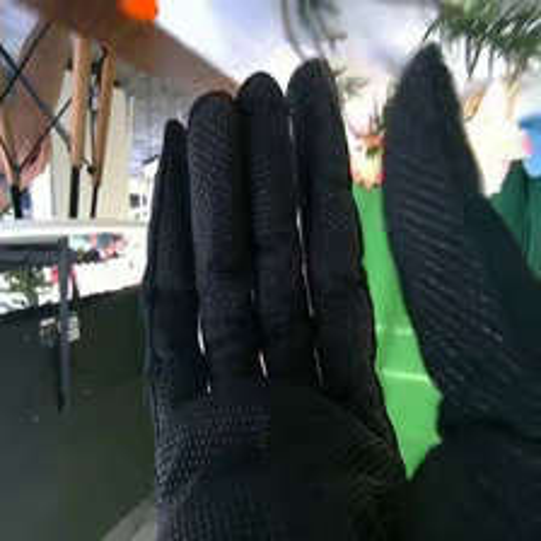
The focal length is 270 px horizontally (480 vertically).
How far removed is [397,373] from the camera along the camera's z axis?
4.364 feet

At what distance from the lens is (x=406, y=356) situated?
4.305 ft

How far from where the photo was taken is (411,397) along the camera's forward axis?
1.30 meters
